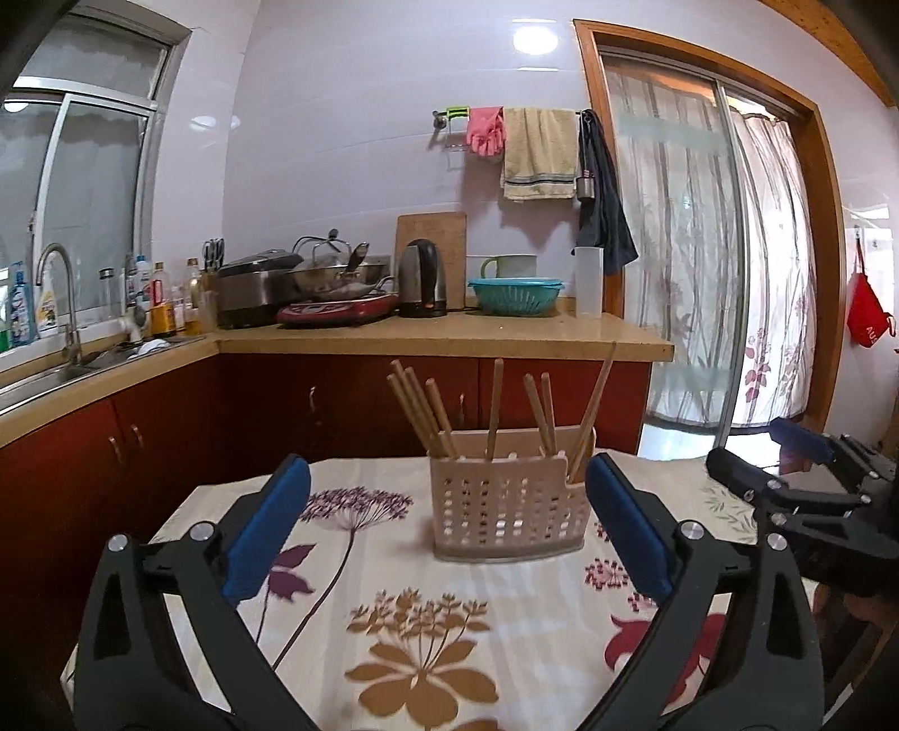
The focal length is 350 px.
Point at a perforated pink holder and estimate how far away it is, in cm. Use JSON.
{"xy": [507, 509], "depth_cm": 33.0}
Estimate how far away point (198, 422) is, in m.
0.730
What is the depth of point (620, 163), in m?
1.168
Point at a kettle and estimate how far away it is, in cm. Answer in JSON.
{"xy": [420, 273], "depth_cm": 94.8}
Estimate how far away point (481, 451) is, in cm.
37.4
